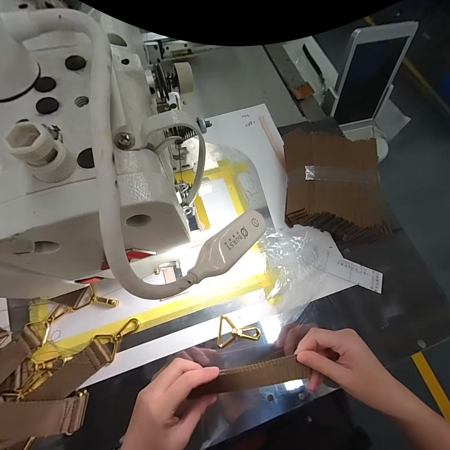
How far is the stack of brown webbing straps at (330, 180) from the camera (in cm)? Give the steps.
Opposite edges: (338, 136), (338, 243)
Physical size ≈ 18.4 cm
Apparent size = 243 - 136 = 107 px
Focal length ≈ 220 px
Distance = focal length · physical size / apparent size = 220 · 18.4 / 107 = 37.8 cm
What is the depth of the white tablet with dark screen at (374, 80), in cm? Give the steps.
Opposite edges: (389, 23), (342, 126)
Physical size ≈ 26.8 cm
Apparent size = √((389 - 342)² + (126 - 23)²) = 113 px
Distance = focal length · physical size / apparent size = 220 · 26.8 / 113 = 52.2 cm
